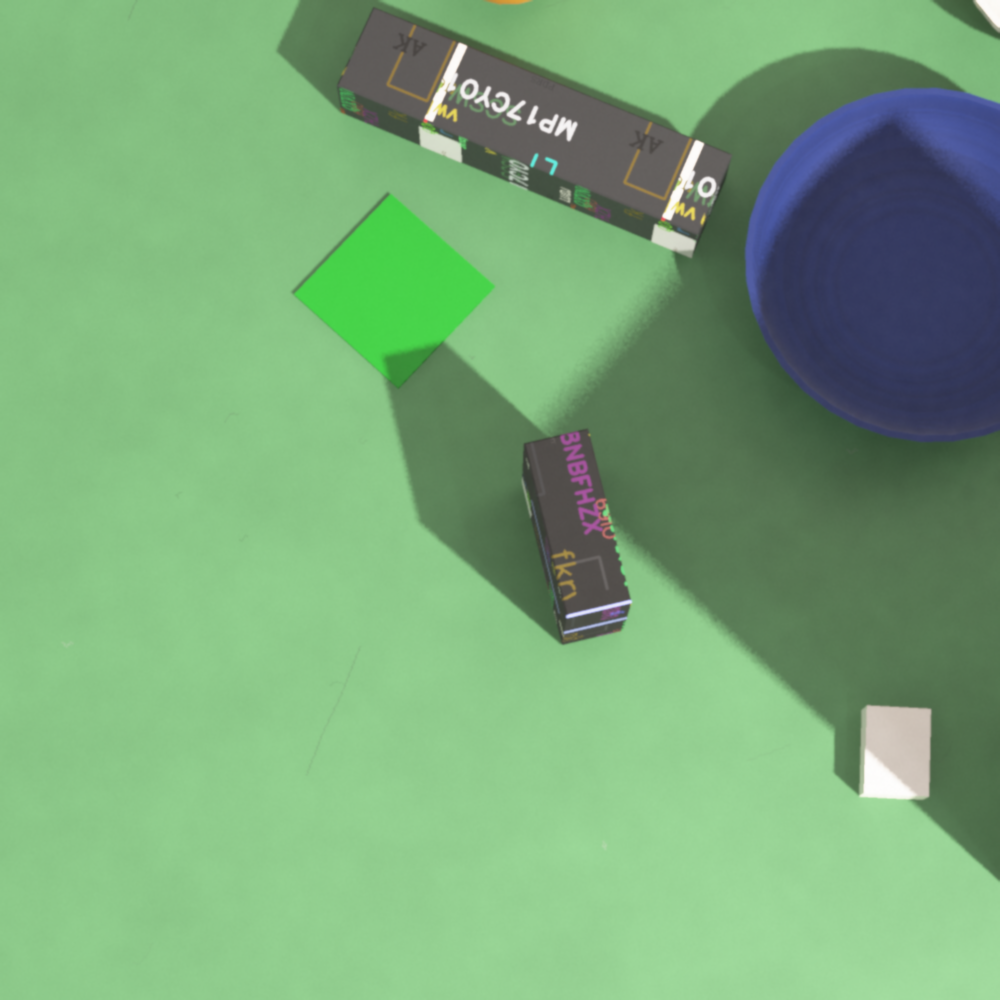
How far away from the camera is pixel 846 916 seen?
1205mm

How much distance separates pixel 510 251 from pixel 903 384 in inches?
7.57

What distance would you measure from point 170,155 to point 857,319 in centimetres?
33.1

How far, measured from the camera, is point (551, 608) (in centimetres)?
123.1

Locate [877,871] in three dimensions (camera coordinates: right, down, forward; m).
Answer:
(0.169, 0.166, 1.209)

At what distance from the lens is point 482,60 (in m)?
1.240

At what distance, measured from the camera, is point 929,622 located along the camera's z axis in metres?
1.230

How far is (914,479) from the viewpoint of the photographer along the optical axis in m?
1.243

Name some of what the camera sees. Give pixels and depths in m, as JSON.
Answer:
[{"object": "tile", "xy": [394, 291], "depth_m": 1.257}, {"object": "box", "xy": [575, 536], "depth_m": 1.151}]

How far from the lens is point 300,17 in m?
1.285

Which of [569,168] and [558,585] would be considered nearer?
[558,585]

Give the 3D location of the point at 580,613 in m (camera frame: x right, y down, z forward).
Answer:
(0.034, 0.048, 1.145)

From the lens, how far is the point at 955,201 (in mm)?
1263

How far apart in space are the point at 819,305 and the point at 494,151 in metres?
0.167

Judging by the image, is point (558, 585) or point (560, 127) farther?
point (560, 127)

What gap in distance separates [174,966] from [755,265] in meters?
0.407

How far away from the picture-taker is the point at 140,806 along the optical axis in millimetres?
1214
